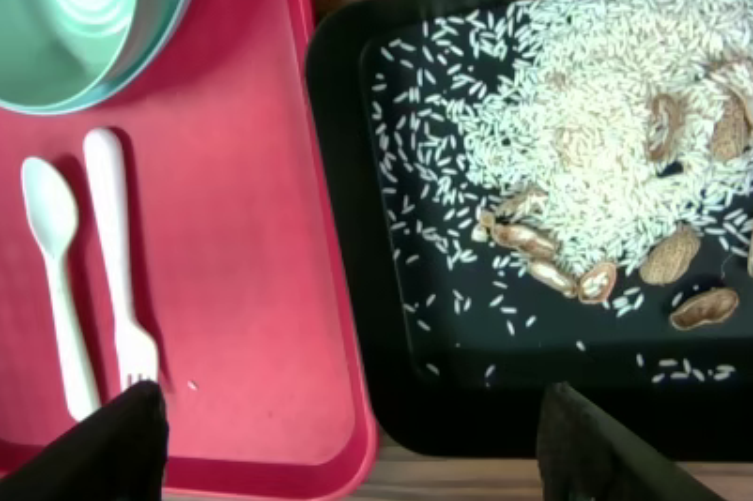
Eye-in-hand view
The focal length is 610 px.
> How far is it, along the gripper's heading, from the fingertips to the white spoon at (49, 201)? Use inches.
8.5 in along the approach axis.
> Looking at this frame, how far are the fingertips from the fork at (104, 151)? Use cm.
24.9 cm from the fingertips.
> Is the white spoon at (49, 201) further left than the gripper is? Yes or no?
Yes
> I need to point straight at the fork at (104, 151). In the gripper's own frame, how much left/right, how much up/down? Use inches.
It's 4.9 in left and 1.5 in down in the gripper's frame.
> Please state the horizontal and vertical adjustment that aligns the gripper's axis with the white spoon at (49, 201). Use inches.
Move 6.3 in left and 2.7 in down.
